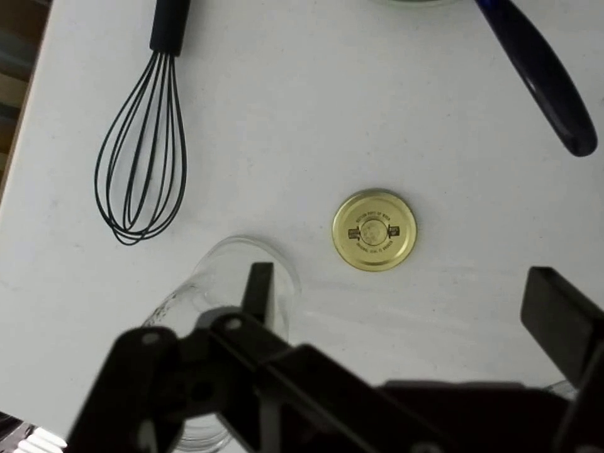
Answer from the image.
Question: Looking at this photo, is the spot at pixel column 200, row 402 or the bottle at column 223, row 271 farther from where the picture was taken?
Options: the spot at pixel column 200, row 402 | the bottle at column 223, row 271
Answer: the bottle at column 223, row 271

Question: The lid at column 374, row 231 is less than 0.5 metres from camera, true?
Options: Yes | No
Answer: Yes

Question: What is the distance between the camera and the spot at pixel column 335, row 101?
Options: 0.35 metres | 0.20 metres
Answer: 0.35 metres

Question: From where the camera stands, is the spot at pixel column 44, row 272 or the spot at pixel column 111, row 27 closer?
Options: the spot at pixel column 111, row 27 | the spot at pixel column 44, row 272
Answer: the spot at pixel column 111, row 27

